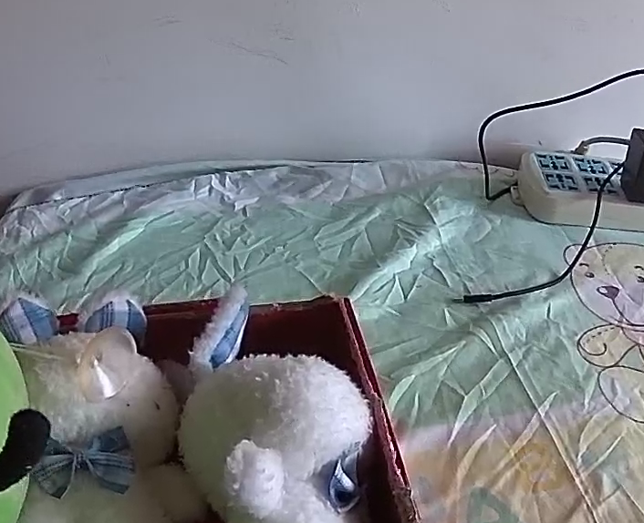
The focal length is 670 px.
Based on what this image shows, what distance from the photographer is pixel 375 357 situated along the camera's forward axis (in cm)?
47.1

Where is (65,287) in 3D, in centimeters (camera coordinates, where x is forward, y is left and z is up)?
(53.3, 21.0, -1.6)

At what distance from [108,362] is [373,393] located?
10.3cm

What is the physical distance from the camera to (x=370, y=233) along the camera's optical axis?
0.603m

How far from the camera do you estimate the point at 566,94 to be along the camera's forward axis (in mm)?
680

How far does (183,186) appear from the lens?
65.6 centimetres

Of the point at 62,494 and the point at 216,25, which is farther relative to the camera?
the point at 216,25

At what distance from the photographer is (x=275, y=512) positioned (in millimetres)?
209

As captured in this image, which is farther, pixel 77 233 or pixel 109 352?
pixel 77 233

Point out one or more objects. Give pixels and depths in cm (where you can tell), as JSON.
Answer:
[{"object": "red box", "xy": [402, 457]}, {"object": "bedsheet", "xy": [512, 357], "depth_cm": 47.3}, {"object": "long-snouted white plush", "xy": [293, 485], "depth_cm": 21.9}, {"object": "bow-tied bear", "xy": [97, 448], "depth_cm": 23.5}]

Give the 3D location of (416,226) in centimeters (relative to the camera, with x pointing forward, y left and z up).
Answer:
(61.0, -8.4, 3.2)

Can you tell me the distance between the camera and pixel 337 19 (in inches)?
24.53

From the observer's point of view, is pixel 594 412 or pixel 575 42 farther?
pixel 575 42

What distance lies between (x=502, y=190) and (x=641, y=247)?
0.150 metres

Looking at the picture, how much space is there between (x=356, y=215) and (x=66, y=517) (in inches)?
17.41

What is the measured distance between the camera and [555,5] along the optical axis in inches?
24.57

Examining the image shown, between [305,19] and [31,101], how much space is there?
28.0cm

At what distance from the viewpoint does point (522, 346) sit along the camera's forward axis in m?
0.483
